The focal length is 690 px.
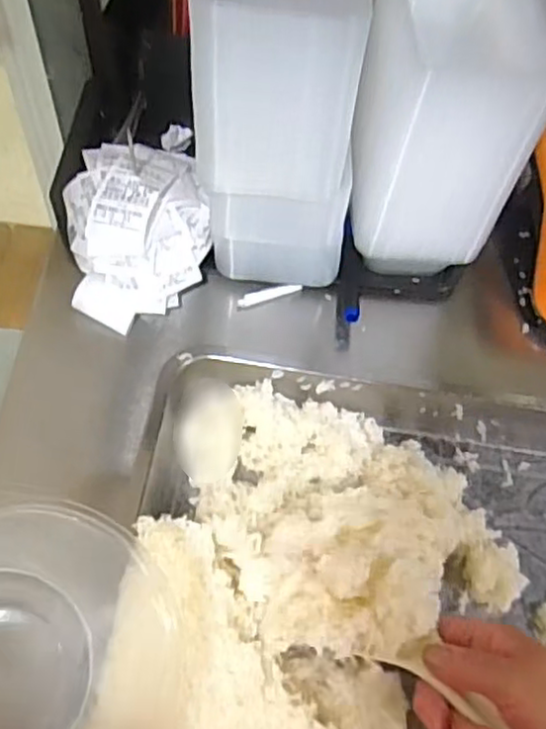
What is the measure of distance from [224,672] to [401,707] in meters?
0.110

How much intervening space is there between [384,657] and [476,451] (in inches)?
8.44

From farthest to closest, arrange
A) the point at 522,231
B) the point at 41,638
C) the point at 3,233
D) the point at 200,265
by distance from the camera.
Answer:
the point at 3,233, the point at 522,231, the point at 200,265, the point at 41,638

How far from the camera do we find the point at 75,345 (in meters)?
0.624

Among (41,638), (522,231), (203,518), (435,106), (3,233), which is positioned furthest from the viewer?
(3,233)

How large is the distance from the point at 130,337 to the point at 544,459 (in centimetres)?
37.6

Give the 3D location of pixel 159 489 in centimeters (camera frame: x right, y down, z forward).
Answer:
(-8.6, 9.4, 53.2)

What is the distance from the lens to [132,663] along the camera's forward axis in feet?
1.468

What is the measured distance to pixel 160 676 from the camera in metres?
0.446

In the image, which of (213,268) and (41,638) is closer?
(41,638)

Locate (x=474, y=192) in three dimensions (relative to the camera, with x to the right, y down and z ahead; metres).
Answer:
(0.172, -0.147, 0.583)

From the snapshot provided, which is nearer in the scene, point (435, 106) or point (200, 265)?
point (435, 106)

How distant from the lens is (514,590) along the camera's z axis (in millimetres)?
522

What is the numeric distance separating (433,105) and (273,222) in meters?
0.166

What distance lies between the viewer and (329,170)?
0.531 meters

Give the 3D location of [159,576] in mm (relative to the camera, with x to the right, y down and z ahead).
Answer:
(-76, 142, 473)

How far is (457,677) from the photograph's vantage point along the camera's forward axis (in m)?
0.405

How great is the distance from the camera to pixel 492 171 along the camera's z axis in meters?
0.571

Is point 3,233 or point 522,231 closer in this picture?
point 522,231

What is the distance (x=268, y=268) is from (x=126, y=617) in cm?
32.1

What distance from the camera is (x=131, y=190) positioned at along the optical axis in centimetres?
60.2

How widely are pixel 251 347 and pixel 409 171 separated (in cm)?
22.3

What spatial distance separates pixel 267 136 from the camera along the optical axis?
1.645 ft
